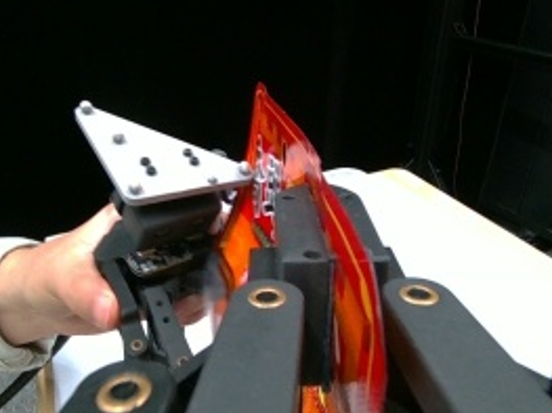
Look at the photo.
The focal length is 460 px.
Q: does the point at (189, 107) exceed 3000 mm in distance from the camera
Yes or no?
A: No.
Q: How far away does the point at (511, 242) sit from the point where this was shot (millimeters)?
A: It's about 591 mm away.
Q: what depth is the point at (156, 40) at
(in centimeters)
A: It's 114.8 cm away.
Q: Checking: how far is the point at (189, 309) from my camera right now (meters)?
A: About 0.243 m.
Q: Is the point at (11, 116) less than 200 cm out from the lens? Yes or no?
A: Yes.
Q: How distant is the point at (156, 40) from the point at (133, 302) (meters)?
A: Just about 1.074 m.
